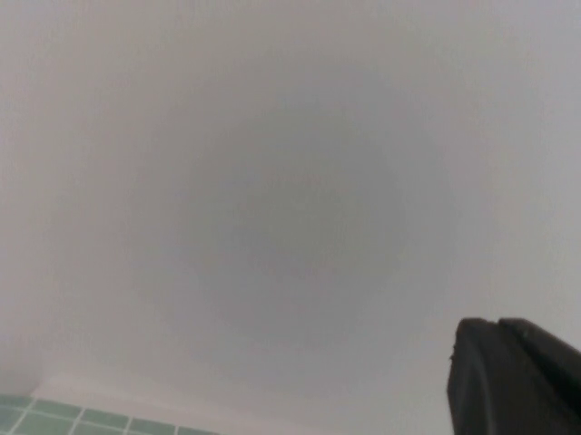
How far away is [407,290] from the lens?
550 millimetres

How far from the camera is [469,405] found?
4.03 inches

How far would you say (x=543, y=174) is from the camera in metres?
0.51

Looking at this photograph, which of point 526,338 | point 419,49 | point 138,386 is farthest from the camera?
point 138,386

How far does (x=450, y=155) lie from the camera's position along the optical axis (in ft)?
1.66

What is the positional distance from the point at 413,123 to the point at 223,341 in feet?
0.94

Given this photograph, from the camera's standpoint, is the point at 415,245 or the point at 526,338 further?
the point at 415,245

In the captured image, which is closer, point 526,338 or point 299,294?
point 526,338

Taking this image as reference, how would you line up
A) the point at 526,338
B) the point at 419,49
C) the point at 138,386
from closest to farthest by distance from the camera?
the point at 526,338
the point at 419,49
the point at 138,386

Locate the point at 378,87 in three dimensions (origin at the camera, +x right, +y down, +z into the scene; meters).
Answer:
(0.083, -0.121, 0.486)

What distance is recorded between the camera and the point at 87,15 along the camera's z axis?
459mm

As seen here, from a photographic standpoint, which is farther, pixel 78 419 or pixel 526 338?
pixel 78 419

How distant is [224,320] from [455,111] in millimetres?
298

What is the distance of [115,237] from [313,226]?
18.8 cm

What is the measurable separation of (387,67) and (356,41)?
0.115 feet

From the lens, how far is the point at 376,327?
1.851ft

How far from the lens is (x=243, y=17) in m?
0.47

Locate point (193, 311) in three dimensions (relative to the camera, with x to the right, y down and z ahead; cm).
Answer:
(-9.1, 8.7, 55.3)

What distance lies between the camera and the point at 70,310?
1.800ft

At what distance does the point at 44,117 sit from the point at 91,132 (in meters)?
0.04

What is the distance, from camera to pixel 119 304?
0.55 metres

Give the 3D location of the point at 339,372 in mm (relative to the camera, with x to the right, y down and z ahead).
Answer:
(58, 157, 582)
